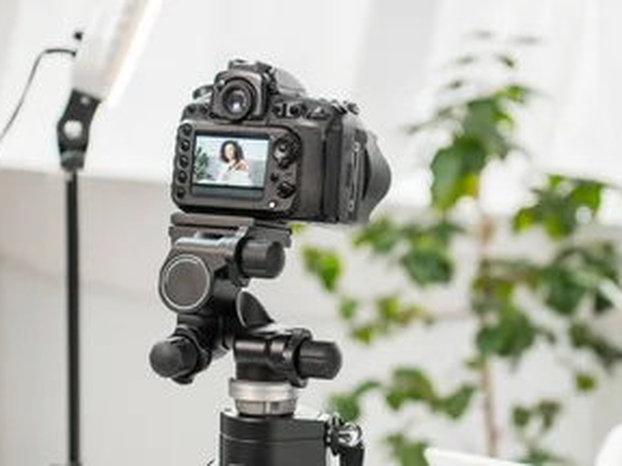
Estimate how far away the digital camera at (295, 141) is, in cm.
149.9
